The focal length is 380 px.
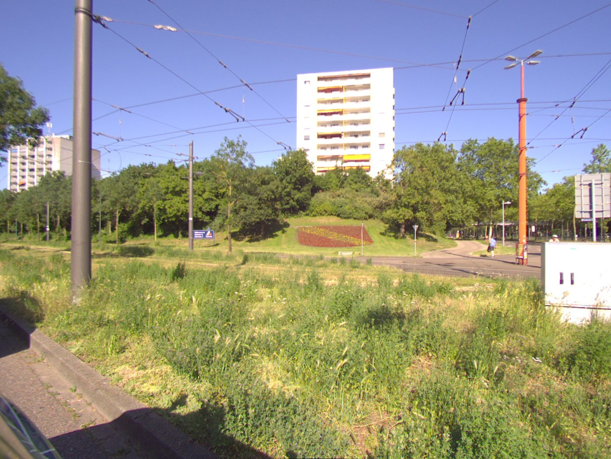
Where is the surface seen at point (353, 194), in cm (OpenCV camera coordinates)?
(703, -491, 5504)

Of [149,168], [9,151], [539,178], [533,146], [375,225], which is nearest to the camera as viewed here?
[9,151]

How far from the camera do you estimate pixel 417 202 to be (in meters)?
43.6

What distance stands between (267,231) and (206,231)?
318 inches

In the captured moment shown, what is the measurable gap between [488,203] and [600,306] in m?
67.1

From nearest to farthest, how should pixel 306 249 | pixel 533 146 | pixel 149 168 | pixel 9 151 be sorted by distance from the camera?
pixel 9 151
pixel 533 146
pixel 306 249
pixel 149 168

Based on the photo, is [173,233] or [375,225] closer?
[375,225]

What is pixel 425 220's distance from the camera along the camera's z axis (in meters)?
46.9

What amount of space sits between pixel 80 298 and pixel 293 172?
46.0 m

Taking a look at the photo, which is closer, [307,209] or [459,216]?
[307,209]

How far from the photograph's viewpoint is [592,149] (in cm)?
5313

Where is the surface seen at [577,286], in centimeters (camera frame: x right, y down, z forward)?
(460, 93, 629)

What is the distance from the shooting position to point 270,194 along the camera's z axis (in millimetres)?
43970

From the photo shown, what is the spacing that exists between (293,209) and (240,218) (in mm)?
12725

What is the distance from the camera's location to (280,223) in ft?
155

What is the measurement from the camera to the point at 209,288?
799cm

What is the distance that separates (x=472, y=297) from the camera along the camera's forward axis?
863 centimetres

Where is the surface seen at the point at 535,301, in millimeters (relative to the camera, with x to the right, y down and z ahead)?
(4160, 1258, 6745)

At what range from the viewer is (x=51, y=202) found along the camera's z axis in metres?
51.4

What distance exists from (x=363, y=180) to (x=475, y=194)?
22950 millimetres

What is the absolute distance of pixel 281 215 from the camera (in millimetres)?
55014

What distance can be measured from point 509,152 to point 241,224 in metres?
49.6

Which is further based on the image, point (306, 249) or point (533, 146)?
point (306, 249)
